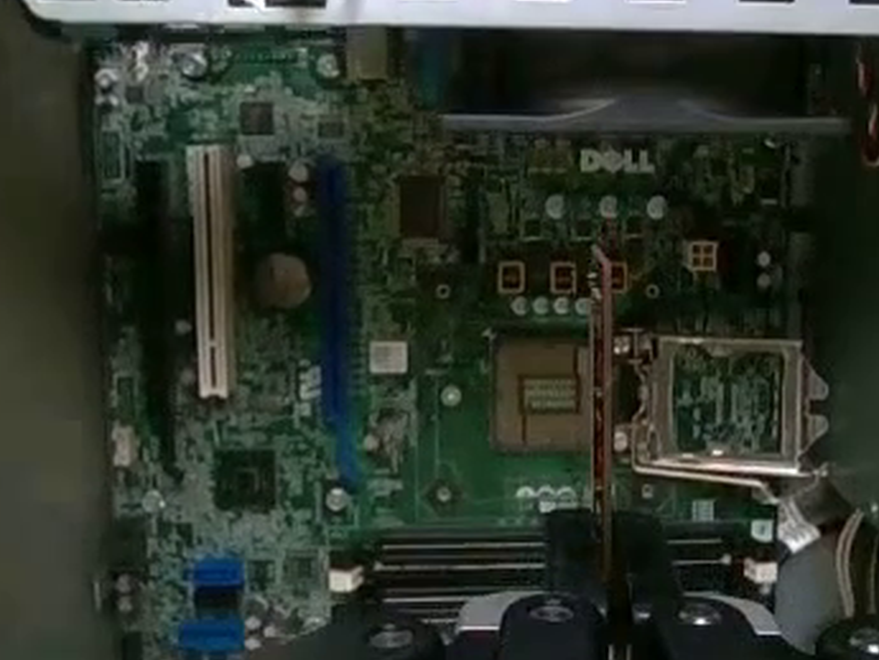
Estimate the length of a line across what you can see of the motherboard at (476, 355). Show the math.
Physical size ≈ 24.3 cm
Endpoints: (107, 369), (794, 344)
Size in the image = √((794 − 107)² + (369 − 344)²) = 687 px
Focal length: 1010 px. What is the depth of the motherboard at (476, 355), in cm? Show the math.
Distance = focal length × physical size / size in the image = 1010 × 24.3 / 687 = 35.7 cm
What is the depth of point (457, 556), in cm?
36.8
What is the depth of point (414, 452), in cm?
36.8
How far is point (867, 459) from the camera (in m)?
0.313
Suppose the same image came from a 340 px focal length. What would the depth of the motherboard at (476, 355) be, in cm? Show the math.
Distance = focal length × physical size / size in the image = 340 × 24.3 / 687 = 12.0 cm
